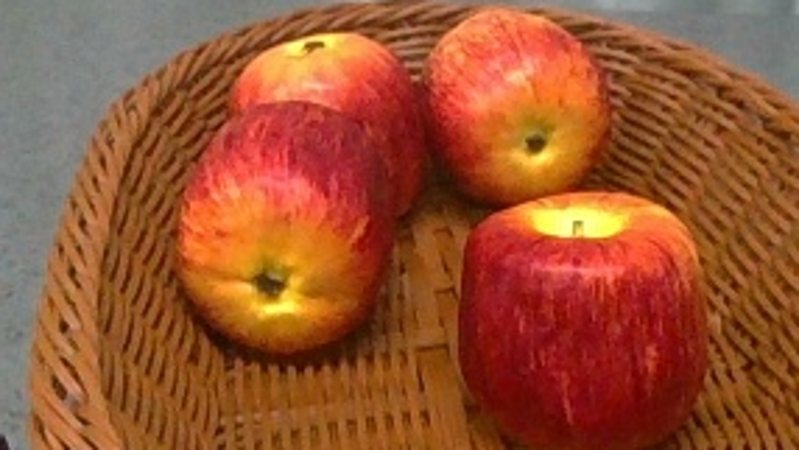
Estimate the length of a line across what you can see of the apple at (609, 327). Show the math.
Physical size ≈ 6.3 cm
Edges: (459, 327), (708, 327)
Apparent size = 708 − 459 = 249 px
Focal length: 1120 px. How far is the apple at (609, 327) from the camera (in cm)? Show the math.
Distance = focal length × physical size / apparent size = 1120 × 6.3 / 249 = 28.3 cm
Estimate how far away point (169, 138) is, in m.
0.383
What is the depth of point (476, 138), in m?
0.382
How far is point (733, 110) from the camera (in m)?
0.393
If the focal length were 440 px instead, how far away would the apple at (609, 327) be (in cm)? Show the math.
Distance = focal length × physical size / apparent size = 440 × 6.3 / 249 = 11.1 cm
